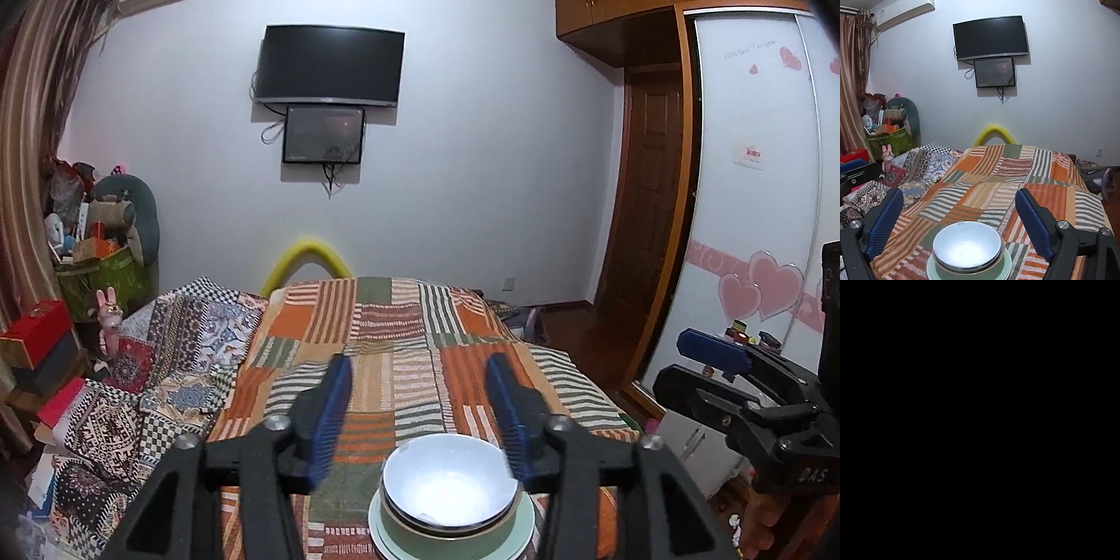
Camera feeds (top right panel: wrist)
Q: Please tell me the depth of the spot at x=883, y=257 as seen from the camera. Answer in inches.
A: approx. 12.9 in
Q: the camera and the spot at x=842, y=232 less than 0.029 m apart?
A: no
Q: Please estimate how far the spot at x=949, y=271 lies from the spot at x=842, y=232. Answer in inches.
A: approx. 10.5 in
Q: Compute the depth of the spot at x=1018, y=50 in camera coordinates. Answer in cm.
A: approx. 142.1 cm
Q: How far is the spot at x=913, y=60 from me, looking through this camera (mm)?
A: approx. 1735 mm
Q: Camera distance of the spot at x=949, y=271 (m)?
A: approx. 0.235 m
